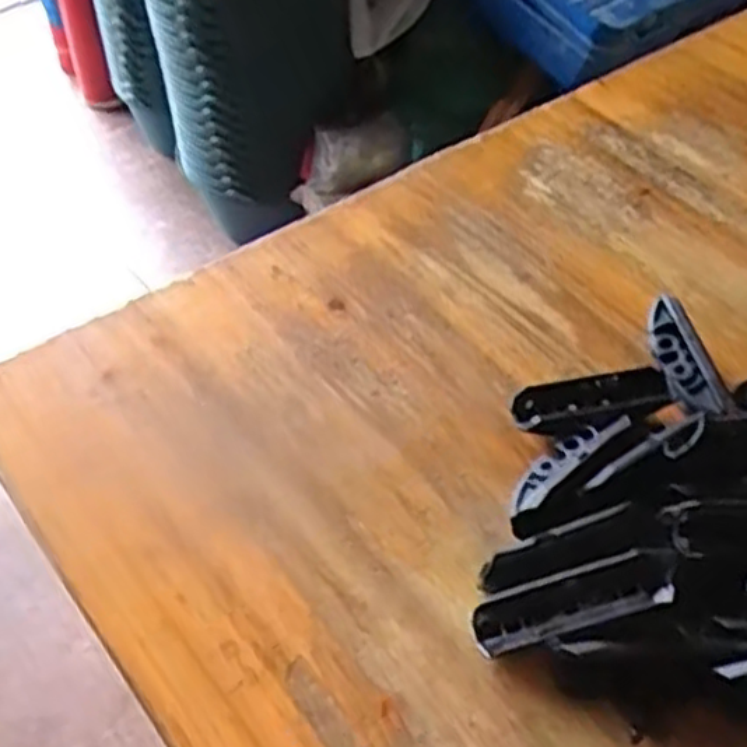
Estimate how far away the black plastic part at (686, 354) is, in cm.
41.4
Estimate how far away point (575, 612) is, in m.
0.33
